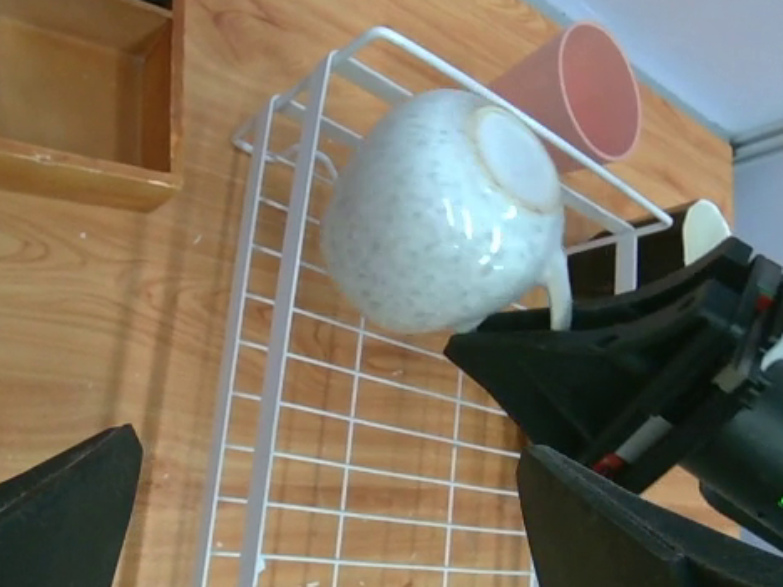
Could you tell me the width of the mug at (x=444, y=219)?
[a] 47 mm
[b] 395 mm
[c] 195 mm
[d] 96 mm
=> d
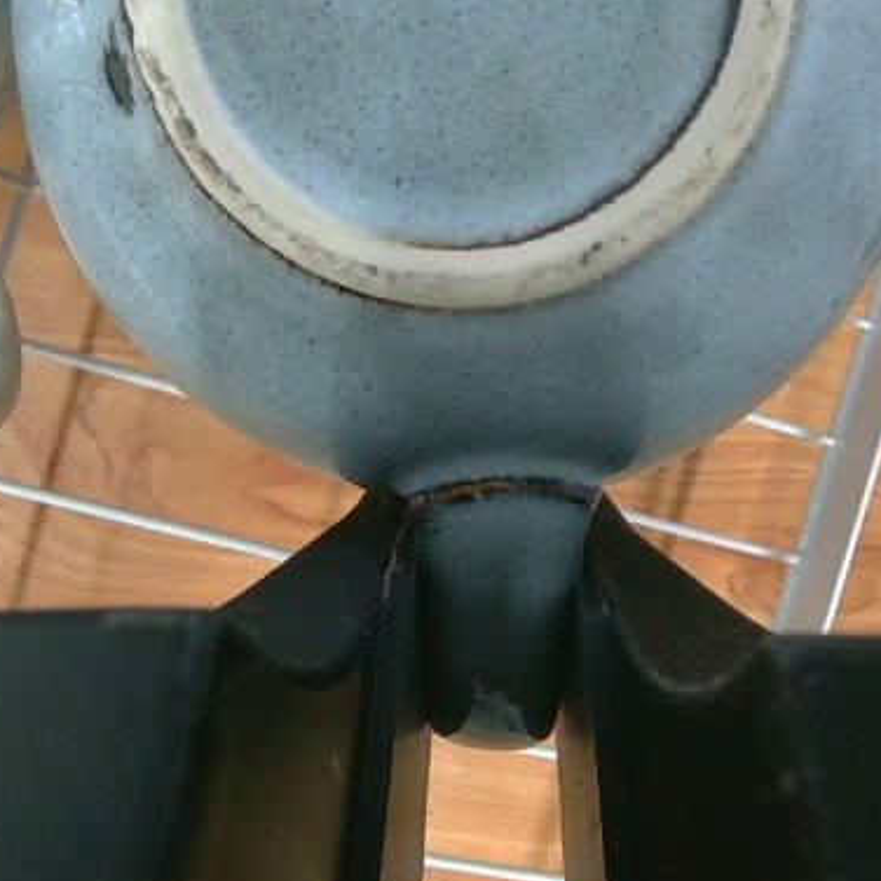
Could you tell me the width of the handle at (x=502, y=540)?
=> 16 mm
